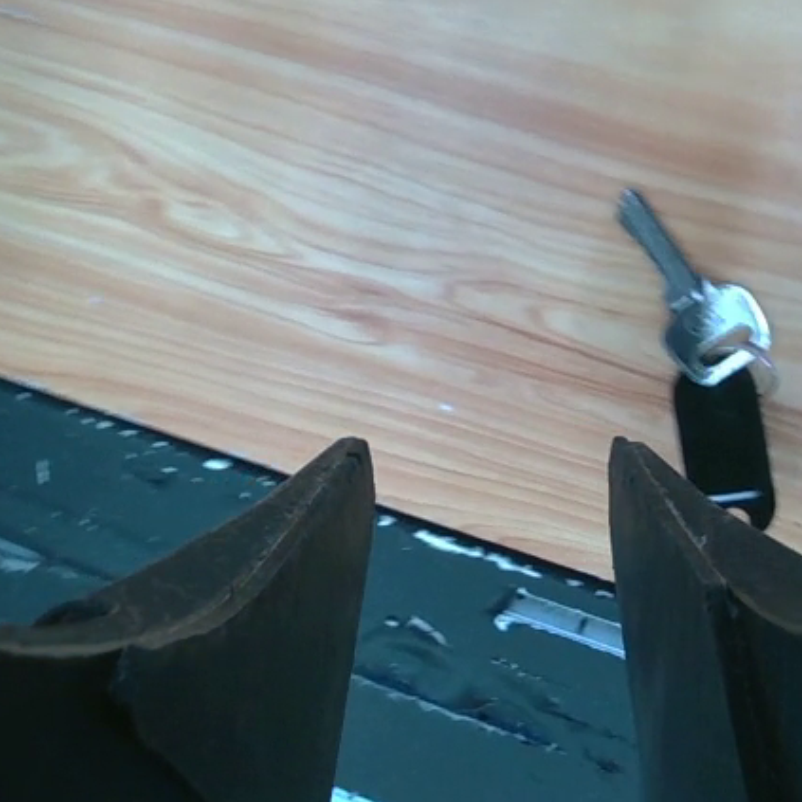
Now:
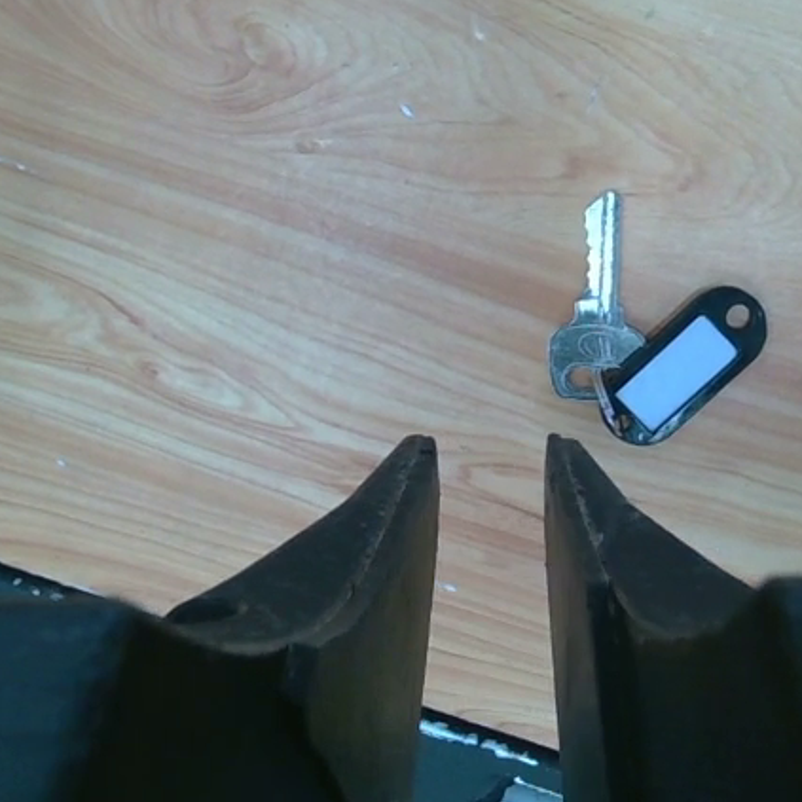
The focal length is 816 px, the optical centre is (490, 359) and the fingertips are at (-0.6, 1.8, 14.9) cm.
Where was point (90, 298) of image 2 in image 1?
[98, 141]
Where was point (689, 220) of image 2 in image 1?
[658, 8]
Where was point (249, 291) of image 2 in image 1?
[236, 122]
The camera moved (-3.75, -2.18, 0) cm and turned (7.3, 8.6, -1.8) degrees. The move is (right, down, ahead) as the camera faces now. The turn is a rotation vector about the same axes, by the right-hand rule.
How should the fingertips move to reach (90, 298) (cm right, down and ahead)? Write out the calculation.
In image 1: (98, 141)
Lens distortion: small
Without the rotation = (98, 141) rotated by (-7.3, -8.6, 1.8) degrees = (-46, 221)
Parallax in x = -46 - 90 = -136 px
Pixels from centre = -46 - 490 = -536 px
Depth = (focal length * move right - pixels from centre * move ahead) / parallax = (816 * (-3.75) - (-536) * 0) / (-136) = (-3060 - 0) / (-136) = -3060 / (-136) = 22.5 cm
Right of the camera = (x - centre x) * depth / focal length = (90 - 490) * 22.5 / 816 = -11.0 cm
Down from the camera = (y - centre y) * depth / focal length = (298 - 359) * 22.5 / 816 = -1.7 cm
From the fingertips = (right, down, depth) - fingertips = (-11.0, -1.7, 22.5) - (-0.6, 1.8, 14.9) = (-10.4, -3.5, 7.6) cm
Would the fingertips close on that exact spot? no
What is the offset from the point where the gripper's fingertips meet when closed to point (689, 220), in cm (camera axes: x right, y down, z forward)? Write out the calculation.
In image 1: (658, 8)
Lens distortion: small
Without the rotation = (658, 8) rotated by (-7.3, -8.6, 1.8) degrees = (537, 134)
Parallax in x = 537 - 689 = -152 px
Pixels from centre = 537 - 490 = 47 px
Depth = (focal length * move right - pixels from centre * move ahead) / parallax = (816 * (-3.75) - 47 * 0) / (-152) = (-3060 - 0) / (-152) = -3060 / (-152) = 20.1 cm
Right of the camera = (x - centre x) * depth / focal length = (689 - 490) * 20.1 / 816 = 4.9 cm
Down from the camera = (y - centre y) * depth / focal length = (220 - 359) * 20.1 / 816 = -3.4 cm
From the fingertips = (right, down, depth) - fingertips = (4.9, -3.4, 20.1) - (-0.6, 1.8, 14.9) = (5.5, -5.2, 5.2) cm
Would the fingertips close on that exact spot? no
